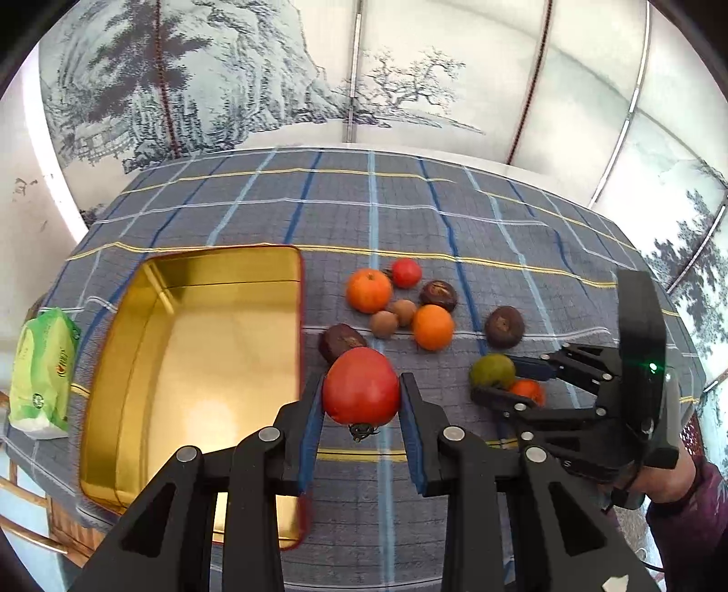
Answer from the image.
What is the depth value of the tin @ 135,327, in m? Depth: 0.212 m.
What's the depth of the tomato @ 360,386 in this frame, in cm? Its depth is about 9.9 cm.
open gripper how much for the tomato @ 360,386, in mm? About 29 mm.
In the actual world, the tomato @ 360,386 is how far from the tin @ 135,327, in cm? About 25.2 cm apart.
